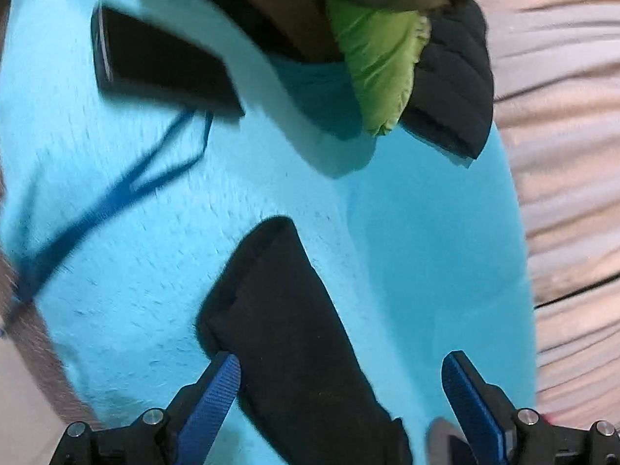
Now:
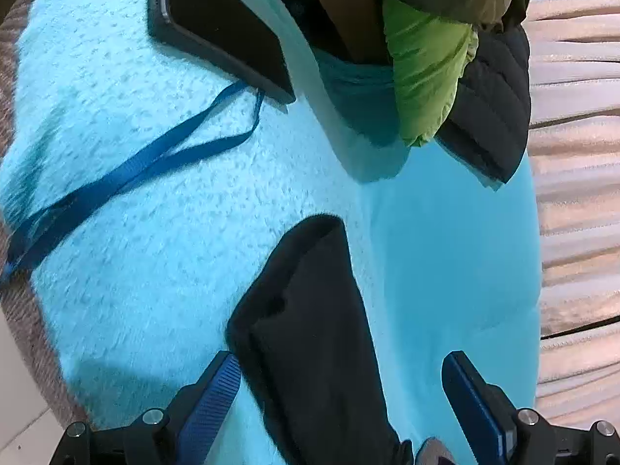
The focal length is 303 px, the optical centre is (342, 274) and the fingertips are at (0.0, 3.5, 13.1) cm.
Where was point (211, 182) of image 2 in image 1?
[168, 205]
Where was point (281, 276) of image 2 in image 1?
[239, 278]
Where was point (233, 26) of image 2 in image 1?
[173, 61]
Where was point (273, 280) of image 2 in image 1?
[233, 280]
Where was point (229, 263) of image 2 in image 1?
[191, 270]
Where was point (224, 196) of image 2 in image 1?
[181, 215]
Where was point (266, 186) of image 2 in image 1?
[221, 199]
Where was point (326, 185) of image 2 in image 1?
[289, 187]
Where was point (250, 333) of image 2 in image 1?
[211, 326]
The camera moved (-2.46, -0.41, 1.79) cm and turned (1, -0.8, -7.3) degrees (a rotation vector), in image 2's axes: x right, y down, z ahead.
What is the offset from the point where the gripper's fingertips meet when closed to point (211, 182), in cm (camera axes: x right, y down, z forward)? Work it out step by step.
Same point in image 1: (168, 205)
Lens distortion: too large to triangulate
Estimated depth ≈ 11.7 cm
Right of the camera ≈ -5.6 cm
Down from the camera ≈ -3.9 cm
Offset = (right, down, depth) − fingertips = (-5.6, -3.9, 11.7) − (0.0, 3.5, 13.1) = (-5.6, -7.4, -1.4) cm
Between the fingers? no
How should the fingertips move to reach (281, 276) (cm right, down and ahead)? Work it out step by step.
Same point in image 1: (239, 278)
Lens distortion: too large to triangulate
Estimated depth ≈ 14.7 cm
Right of the camera = (x − centre x) × depth ÷ focal length = (281 − 342) × 14.7 ÷ 303 = -3.0 cm
Down from the camera = (y − centre y) × depth ÷ focal length = (276 − 274) × 14.7 ÷ 303 = 0.1 cm
Offset = (right, down, depth) − fingertips = (-3.0, 0.1, 14.7) − (0.0, 3.5, 13.1) = (-3.0, -3.4, 1.6) cm
Between the fingers? no
